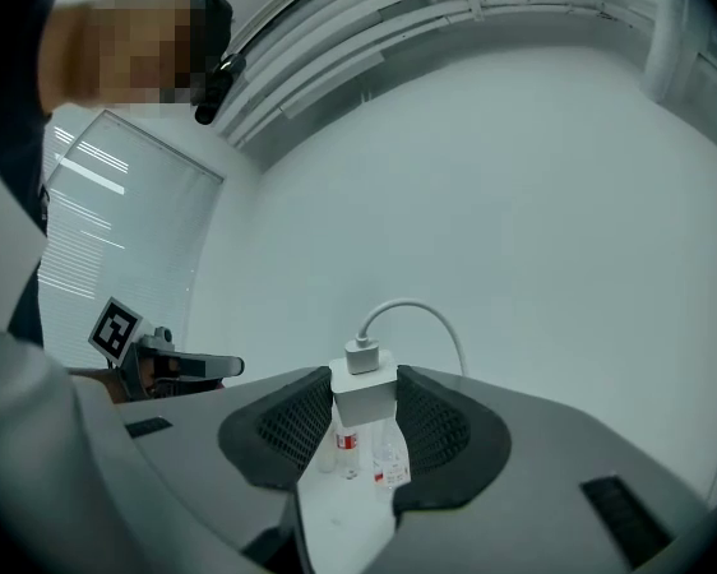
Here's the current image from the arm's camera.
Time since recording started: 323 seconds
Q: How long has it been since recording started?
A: 323 seconds
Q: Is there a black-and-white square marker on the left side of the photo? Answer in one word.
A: Yes
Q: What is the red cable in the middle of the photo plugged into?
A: The cable is white, not red; it goes into a white block.
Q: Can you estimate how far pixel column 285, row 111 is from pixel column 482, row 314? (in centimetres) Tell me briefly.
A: Around 174.7 cm, point to point.
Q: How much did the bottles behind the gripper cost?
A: The photo doesn't show what the bottles cost, so I can't tell.
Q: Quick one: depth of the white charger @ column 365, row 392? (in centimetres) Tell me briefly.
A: 10.6 cm from the camera.
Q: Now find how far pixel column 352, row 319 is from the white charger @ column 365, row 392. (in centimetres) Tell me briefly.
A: 55.4 cm or so.
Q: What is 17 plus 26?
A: 17 plus 26 is 43.
